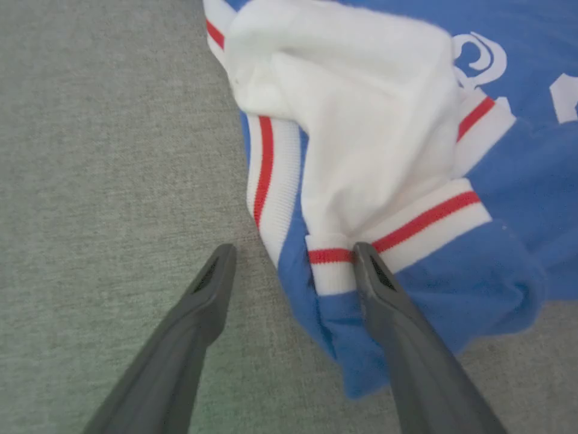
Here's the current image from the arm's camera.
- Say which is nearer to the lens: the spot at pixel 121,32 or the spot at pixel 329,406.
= spot at pixel 329,406
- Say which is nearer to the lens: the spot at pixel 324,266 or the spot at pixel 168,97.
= spot at pixel 324,266
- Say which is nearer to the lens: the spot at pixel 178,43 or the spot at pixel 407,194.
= spot at pixel 407,194
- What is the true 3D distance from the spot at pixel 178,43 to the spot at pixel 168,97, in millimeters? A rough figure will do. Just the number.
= 32
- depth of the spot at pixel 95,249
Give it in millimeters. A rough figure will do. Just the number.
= 108
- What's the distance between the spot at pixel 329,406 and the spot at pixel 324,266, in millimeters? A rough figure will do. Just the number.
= 48
